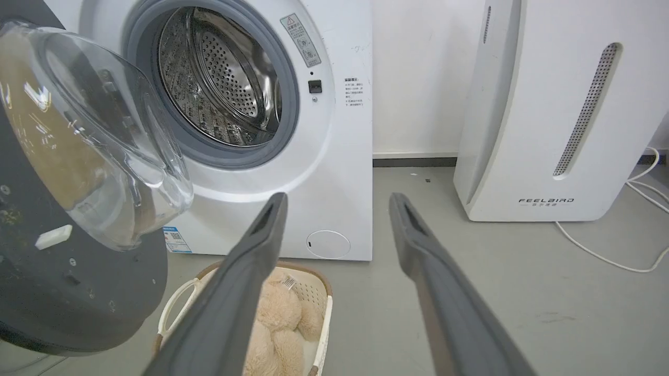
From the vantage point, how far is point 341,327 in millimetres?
576

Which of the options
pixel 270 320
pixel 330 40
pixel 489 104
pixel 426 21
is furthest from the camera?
pixel 426 21

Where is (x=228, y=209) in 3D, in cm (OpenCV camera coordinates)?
(-25.5, 6.2, 62.6)

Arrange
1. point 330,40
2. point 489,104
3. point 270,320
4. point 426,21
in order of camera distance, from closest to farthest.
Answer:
1. point 330,40
2. point 270,320
3. point 489,104
4. point 426,21

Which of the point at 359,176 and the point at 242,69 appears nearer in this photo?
the point at 359,176

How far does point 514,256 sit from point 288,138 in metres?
0.665

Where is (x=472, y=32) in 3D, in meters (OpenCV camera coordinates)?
(0.423, -0.461, 0.764)

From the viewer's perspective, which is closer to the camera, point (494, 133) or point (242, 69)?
point (494, 133)

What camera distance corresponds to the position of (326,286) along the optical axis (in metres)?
0.491

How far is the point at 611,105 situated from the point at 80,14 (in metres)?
1.029

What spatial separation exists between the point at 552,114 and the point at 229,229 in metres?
0.806

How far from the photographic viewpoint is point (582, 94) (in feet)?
1.675

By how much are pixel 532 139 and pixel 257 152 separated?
626mm

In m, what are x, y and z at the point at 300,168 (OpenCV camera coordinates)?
(-0.069, -0.033, 0.548)

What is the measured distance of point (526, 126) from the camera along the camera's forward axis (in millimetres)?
569

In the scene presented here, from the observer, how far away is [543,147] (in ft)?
1.948

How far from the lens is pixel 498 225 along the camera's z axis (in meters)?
0.772

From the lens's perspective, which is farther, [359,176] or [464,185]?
[464,185]

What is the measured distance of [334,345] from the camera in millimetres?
545

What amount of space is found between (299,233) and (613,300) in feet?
2.449

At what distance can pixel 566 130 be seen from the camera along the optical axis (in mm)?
561

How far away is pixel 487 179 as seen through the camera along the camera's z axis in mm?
676

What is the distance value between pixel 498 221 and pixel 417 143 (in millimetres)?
399
